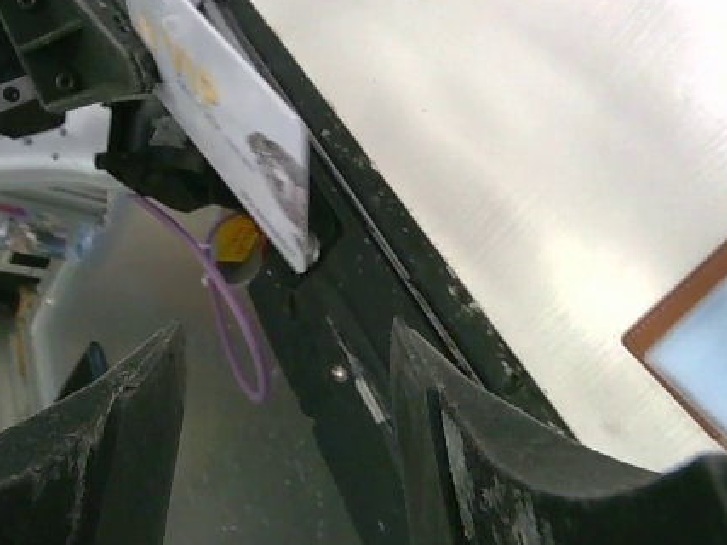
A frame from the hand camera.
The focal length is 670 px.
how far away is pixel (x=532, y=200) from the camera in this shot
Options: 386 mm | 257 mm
386 mm
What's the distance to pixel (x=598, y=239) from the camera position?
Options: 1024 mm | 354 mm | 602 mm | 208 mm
354 mm
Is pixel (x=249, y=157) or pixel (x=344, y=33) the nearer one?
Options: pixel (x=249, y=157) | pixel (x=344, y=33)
pixel (x=249, y=157)
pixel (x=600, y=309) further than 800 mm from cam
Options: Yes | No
No
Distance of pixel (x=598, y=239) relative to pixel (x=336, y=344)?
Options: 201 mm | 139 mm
201 mm
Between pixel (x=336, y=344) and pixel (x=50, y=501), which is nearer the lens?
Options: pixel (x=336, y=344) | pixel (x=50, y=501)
pixel (x=50, y=501)
